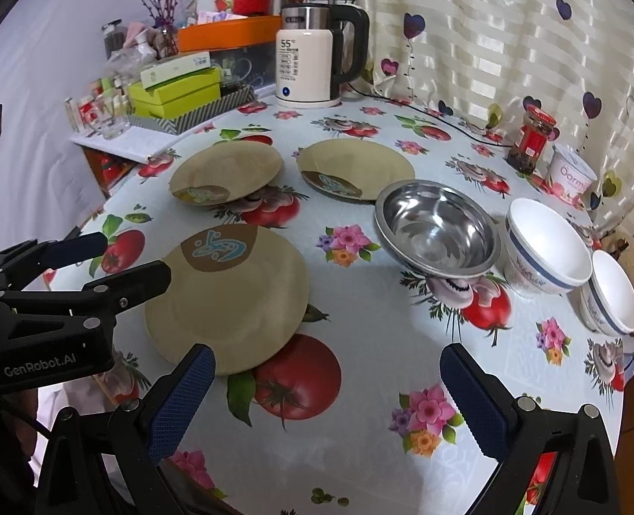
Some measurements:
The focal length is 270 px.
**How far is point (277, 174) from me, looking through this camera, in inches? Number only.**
13.5

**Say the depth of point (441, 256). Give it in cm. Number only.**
25.7

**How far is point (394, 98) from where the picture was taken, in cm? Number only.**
58.3

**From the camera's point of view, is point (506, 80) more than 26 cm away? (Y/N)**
Y.

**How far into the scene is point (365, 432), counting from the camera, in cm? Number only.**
15.8

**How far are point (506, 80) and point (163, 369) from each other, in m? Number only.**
0.755

